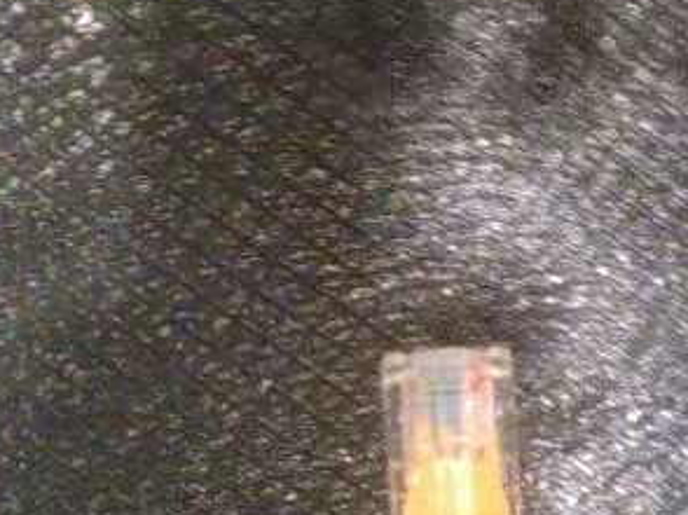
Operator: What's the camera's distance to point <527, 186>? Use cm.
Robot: About 35.8 cm.
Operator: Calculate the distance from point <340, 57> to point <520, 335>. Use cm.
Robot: About 8.2 cm.
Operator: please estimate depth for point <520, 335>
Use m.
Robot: About 0.356 m.
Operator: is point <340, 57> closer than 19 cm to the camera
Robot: Nope.
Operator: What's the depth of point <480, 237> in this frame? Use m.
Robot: About 0.358 m.
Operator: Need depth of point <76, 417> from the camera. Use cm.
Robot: About 35.9 cm.
